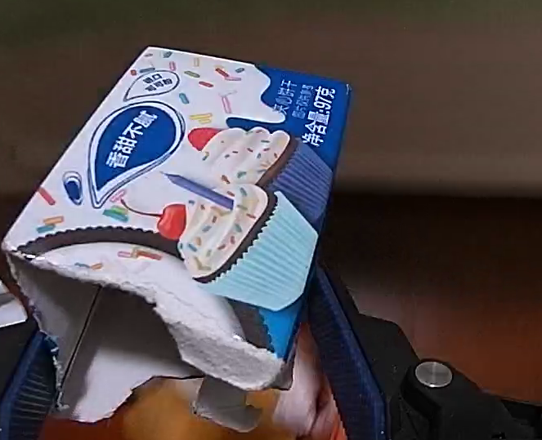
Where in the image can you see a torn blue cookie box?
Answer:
190,193
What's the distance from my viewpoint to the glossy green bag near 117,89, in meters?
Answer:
No glossy green bag in view, so I can't say.
